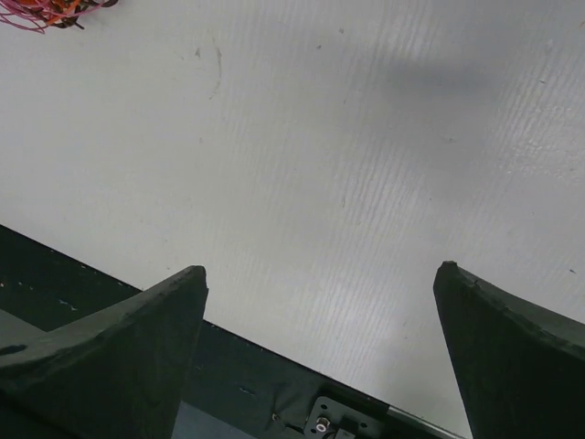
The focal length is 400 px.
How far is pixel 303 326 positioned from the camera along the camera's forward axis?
341mm

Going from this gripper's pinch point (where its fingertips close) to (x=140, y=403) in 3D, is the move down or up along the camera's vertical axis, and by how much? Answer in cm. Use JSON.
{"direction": "down", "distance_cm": 2.5}

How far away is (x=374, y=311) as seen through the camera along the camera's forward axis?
0.308 meters

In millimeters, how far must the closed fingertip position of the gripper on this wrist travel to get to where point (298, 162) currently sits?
143

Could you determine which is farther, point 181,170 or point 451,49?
point 181,170

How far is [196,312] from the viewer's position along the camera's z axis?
139 mm

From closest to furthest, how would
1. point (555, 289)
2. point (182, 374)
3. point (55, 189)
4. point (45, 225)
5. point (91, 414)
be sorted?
1. point (91, 414)
2. point (182, 374)
3. point (555, 289)
4. point (55, 189)
5. point (45, 225)

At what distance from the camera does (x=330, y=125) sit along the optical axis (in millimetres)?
260

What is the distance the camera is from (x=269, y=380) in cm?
38.7

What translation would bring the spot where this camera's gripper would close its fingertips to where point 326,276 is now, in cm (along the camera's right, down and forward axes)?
(1.7, 2.6, 16.2)

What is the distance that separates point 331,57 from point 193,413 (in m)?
0.411

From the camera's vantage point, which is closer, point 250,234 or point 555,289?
point 555,289

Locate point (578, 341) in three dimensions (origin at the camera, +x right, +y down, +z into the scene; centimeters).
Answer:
(5.4, 2.3, 7.0)

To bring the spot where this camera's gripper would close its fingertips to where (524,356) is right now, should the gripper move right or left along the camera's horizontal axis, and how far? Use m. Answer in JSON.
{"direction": "right", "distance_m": 0.039}

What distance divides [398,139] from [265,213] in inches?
4.58

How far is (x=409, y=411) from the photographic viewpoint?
33.8cm

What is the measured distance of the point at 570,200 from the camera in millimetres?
223

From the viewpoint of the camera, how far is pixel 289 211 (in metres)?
0.298

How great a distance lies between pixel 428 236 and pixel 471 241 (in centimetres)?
2.8

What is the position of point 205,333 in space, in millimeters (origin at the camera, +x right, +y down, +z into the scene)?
(-84, 111, 391)

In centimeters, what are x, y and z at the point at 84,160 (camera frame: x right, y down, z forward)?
(-17.8, -5.1, 35.2)

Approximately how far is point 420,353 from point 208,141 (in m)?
0.233

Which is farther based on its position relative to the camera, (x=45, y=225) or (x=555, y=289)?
(x=45, y=225)

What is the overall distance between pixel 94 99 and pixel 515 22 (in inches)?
11.77

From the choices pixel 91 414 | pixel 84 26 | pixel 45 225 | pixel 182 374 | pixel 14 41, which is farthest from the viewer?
pixel 45 225

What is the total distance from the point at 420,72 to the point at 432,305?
0.164 meters

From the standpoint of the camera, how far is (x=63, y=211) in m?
0.390
